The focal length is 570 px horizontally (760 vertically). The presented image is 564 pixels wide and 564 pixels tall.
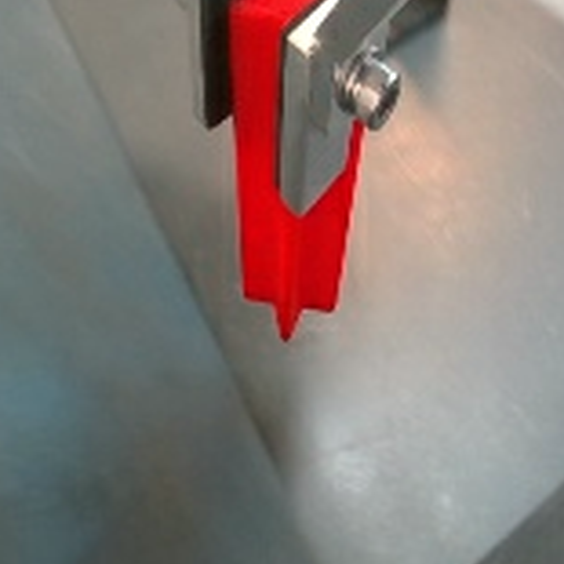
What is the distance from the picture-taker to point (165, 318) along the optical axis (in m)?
0.253

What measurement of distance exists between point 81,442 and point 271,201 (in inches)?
3.42

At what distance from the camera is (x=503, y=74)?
35.7 cm

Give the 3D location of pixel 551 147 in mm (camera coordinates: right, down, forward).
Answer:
(153, -58, 331)

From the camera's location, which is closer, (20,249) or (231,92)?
(231,92)

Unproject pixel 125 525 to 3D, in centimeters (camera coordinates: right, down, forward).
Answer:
(-4.9, 5.7, 17.7)

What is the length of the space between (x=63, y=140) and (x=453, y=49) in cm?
24.4

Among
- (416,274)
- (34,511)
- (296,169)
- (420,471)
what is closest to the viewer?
(296,169)

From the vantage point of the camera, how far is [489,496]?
0.816 ft

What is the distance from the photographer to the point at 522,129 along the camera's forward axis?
0.337 meters

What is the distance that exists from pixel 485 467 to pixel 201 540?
130mm

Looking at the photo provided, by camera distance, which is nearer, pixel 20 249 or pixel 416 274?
pixel 20 249

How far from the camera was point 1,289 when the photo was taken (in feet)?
0.647

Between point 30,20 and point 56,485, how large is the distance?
25.9 cm

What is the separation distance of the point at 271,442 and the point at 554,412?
0.418 feet

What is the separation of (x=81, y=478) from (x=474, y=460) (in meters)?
0.167

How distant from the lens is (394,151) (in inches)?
13.02

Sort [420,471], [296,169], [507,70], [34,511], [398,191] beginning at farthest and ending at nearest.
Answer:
1. [507,70]
2. [398,191]
3. [420,471]
4. [34,511]
5. [296,169]

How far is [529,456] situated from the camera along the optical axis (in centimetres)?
25.6

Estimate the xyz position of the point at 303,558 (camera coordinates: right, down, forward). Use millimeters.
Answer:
(8, 82, 229)

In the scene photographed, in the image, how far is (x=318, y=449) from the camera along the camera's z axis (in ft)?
0.843

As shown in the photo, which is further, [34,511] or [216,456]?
[216,456]

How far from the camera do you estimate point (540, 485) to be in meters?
0.251
